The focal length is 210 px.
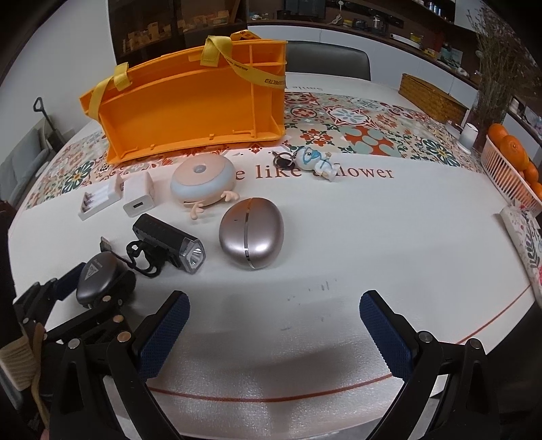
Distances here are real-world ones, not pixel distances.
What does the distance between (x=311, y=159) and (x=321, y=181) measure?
0.092 ft

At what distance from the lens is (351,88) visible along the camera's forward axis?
0.50 m

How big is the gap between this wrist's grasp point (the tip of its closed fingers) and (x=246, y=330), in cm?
4.1

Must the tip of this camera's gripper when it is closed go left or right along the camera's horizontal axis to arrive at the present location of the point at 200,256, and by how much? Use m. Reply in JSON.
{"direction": "left", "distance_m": 0.061}

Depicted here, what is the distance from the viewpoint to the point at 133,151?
0.831ft

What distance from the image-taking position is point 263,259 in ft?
0.50

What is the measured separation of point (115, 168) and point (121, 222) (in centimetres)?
14.5

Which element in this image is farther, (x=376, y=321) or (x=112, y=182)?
(x=112, y=182)

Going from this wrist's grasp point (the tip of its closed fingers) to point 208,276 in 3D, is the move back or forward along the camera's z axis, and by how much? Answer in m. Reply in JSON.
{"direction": "forward", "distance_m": 0.034}

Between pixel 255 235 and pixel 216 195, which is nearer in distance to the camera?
pixel 255 235

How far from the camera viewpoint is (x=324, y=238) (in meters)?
0.18

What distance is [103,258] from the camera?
0.459ft

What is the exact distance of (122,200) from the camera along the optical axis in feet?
0.71

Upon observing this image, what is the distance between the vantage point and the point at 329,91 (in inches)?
17.95

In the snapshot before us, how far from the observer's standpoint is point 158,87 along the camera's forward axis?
7.00 inches

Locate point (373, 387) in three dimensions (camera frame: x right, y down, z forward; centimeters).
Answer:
(7.2, 11.3, 10.9)

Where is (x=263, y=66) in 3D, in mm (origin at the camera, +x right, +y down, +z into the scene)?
(-12, -181, 174)

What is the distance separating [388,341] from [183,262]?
0.472 feet

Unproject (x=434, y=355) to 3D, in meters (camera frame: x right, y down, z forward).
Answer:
(0.061, 0.046, 0.051)

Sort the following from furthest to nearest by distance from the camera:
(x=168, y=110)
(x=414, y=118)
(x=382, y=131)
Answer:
(x=414, y=118) → (x=382, y=131) → (x=168, y=110)

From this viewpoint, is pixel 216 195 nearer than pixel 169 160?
Yes

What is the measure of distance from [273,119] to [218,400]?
30.2cm

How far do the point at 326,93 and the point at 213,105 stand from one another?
364 millimetres

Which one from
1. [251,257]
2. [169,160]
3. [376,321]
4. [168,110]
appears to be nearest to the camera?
[376,321]

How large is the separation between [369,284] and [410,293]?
43 millimetres

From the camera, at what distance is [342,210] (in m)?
0.20

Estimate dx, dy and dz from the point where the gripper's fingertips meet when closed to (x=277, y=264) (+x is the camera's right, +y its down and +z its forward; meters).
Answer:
(0.001, -0.011, 0.041)
